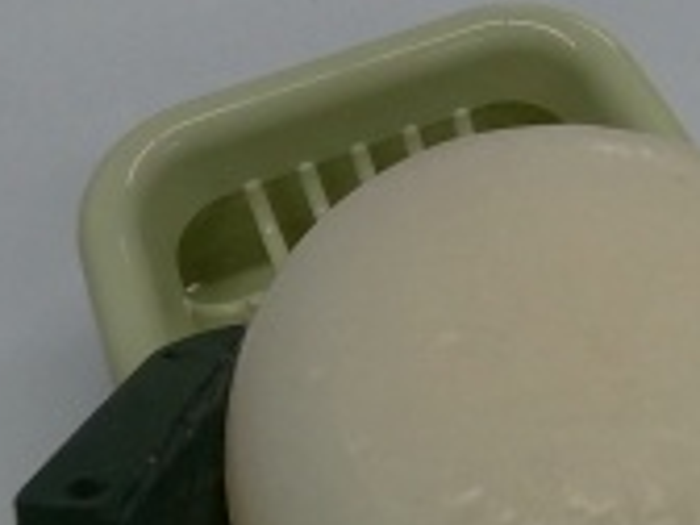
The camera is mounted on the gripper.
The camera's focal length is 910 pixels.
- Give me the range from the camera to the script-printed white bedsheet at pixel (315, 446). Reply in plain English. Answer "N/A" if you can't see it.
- N/A
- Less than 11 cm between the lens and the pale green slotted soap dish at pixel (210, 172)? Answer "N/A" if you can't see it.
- No
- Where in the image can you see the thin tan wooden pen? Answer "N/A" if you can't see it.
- N/A
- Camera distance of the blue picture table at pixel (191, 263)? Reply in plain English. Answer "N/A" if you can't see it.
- N/A
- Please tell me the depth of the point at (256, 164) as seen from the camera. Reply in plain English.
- The z-distance from the camera to the point at (256, 164) is 14.2 cm.
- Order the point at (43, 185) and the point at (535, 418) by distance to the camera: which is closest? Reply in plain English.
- Between the point at (535, 418) and the point at (43, 185), the nearer to the camera turns out to be the point at (535, 418).
